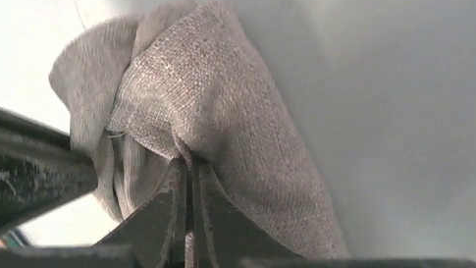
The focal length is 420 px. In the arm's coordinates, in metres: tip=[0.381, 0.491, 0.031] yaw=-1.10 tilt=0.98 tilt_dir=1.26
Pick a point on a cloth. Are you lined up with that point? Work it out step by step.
Cloth: at (161, 80)
Spot straight below the gripper: (215, 158)
Offset right in the image ≈ 0.006 m (as if seen from straight overhead; perspective puts the point's pixel left of the landing spot)
Offset up in the image ≈ 0.034 m
Image right, in the arm's axes = (cos(yaw), sin(yaw)) = (cos(-1.10), sin(-1.10)) = (0.454, -0.891)
Image up, in the arm's axes = (-sin(yaw), cos(yaw)) = (0.891, 0.454)
Move = offset right × image right + offset up × image up = 0.006 × (0.454, -0.891) + 0.034 × (0.891, 0.454) = (0.033, 0.010) m
Goal = tip + move = (0.381, 0.491) + (0.033, 0.010) = (0.414, 0.501) m
Distance to move = √(0.033² + 0.010²) = 0.034 m
Lined up (within 0.02 m)? 0.034 ≥ 0.02, so no
